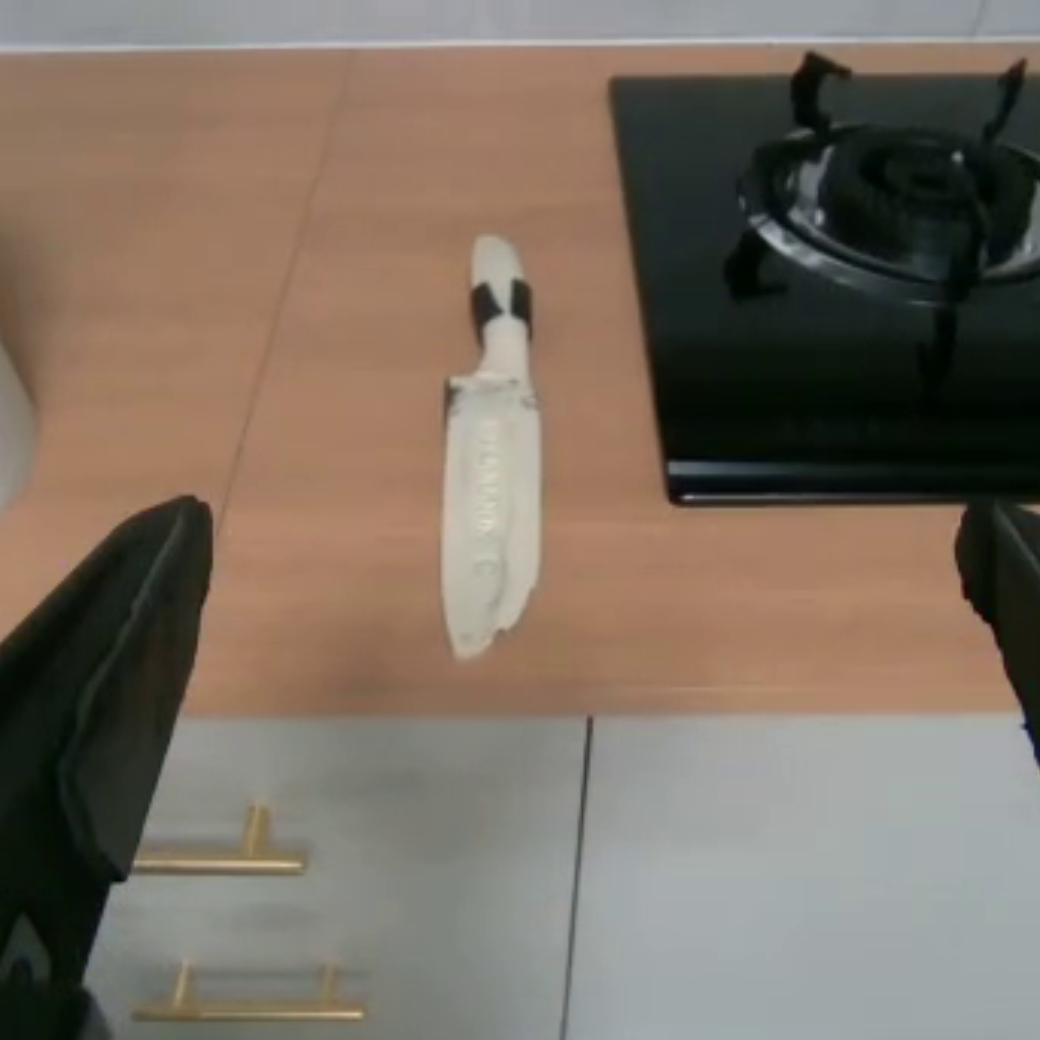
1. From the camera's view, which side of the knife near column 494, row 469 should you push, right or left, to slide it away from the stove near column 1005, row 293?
right
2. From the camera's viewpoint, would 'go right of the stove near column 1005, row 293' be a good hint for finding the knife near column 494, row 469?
no
